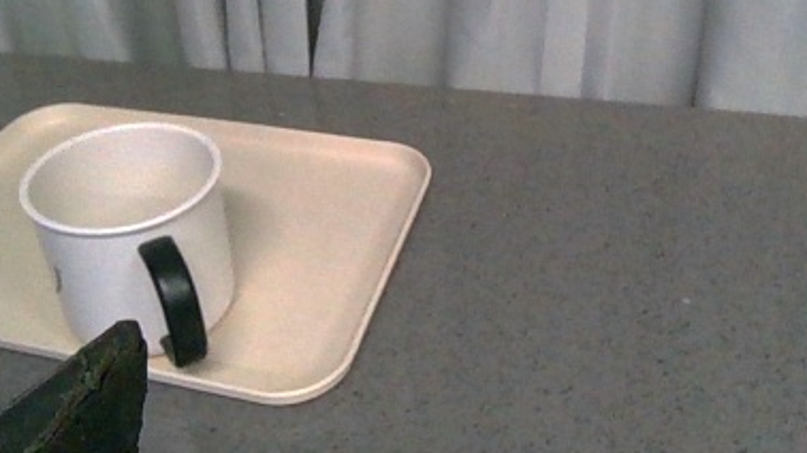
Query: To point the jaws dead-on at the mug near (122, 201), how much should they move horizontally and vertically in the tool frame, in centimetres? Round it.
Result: To line the gripper up with the mug near (122, 201) in its own frame, it should move 18 centimetres to the left and 18 centimetres down.
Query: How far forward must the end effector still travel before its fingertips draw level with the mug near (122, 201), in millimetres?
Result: Looks like 313 millimetres.
